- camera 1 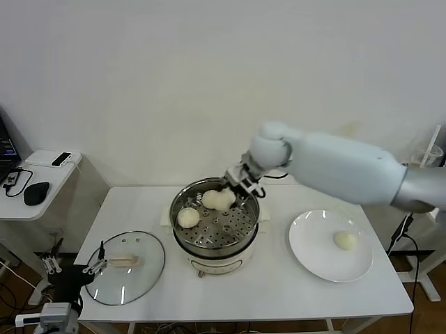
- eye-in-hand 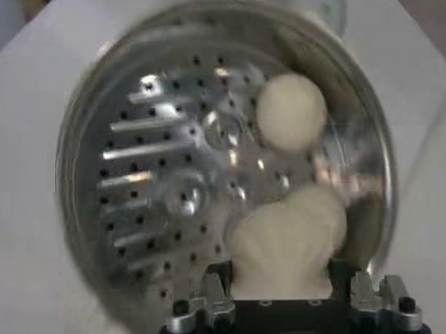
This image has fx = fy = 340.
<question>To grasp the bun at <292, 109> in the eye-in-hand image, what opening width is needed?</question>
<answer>Looks like 2.7in.</answer>
